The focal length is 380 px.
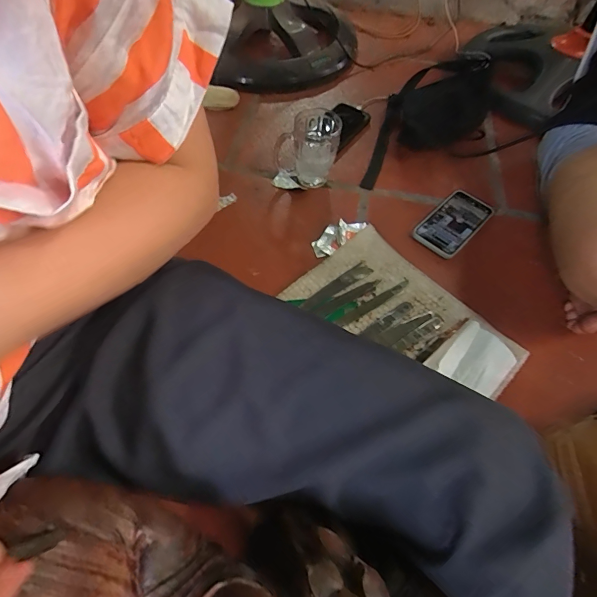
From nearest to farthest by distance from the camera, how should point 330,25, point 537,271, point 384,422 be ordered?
point 384,422 < point 537,271 < point 330,25

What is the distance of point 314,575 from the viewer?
21.1cm

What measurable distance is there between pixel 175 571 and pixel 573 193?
698 mm

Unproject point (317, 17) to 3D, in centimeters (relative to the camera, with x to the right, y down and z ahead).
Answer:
(4.3, -65.7, 88.7)

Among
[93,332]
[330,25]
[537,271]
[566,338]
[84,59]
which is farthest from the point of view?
[330,25]

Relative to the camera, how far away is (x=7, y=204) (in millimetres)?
145

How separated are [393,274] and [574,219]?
31.1cm

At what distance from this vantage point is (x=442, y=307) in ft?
1.83

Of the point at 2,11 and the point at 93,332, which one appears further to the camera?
the point at 93,332

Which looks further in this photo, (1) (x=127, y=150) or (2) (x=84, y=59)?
(1) (x=127, y=150)

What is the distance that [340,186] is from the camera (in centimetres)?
69.9

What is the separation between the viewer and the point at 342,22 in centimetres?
92.4

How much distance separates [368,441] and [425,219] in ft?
1.61

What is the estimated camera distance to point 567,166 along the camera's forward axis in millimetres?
574

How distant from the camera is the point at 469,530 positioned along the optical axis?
227mm

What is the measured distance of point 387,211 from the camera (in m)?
0.66

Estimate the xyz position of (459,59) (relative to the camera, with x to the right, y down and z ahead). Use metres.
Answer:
(0.378, -0.561, 0.889)

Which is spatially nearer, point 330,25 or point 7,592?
point 7,592

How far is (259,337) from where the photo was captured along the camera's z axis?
277 mm

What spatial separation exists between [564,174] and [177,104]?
624mm

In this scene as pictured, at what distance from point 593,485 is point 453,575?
19.8cm

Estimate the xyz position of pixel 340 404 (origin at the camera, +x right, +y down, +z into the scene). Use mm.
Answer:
(28, 69, 247)

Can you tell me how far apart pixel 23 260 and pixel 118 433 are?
139 millimetres
